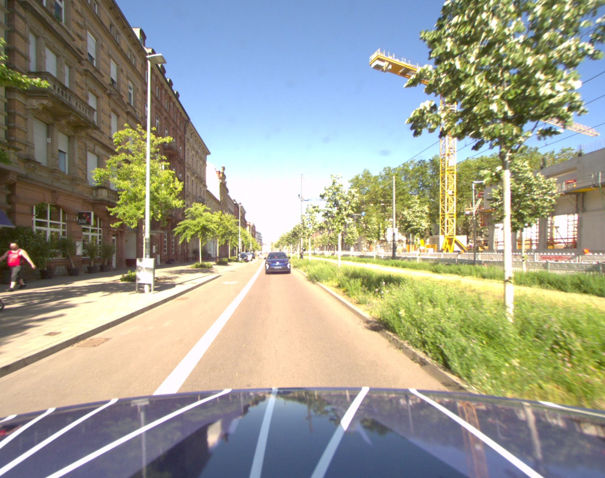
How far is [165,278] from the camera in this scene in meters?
14.5

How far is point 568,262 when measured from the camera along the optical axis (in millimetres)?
16474

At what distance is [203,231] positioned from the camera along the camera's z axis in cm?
2571

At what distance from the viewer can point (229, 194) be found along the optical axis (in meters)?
70.2

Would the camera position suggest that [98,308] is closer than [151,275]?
Yes

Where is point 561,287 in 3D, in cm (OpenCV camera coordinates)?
(1027, 199, 1175)

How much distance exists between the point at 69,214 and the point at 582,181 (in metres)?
43.4

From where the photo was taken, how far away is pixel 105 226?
17.0 meters

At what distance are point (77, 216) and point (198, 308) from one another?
11.6m

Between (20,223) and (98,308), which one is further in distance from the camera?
(20,223)

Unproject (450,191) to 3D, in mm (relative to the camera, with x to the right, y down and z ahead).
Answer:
(29903, -9516, 59040)

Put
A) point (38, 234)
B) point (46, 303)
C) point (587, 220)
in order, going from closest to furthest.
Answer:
point (46, 303) < point (38, 234) < point (587, 220)

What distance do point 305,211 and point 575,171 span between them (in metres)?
29.9

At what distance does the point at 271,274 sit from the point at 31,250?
1308 cm

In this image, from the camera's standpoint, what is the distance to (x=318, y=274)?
1230cm

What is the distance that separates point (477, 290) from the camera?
38.2 feet

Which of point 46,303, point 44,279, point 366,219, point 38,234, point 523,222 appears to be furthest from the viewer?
point 366,219

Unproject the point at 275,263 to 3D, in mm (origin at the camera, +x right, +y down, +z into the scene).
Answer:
(-1993, 1767, 18871)

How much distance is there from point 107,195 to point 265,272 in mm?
12016

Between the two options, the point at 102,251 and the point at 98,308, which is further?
the point at 102,251

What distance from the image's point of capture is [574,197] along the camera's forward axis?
3041 centimetres

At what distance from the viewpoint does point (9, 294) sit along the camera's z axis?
786 cm

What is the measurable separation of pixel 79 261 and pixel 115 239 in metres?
4.80
